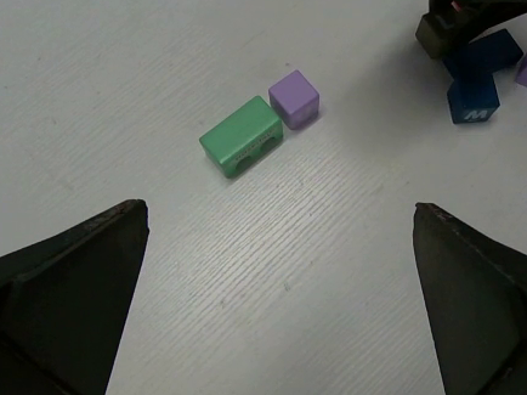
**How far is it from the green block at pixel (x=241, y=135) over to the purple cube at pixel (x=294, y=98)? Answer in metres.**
0.051 metres

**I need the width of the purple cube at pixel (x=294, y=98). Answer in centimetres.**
3.4 centimetres

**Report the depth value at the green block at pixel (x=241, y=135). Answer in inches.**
14.3 inches

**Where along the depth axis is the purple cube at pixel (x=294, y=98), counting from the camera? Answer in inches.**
14.7 inches

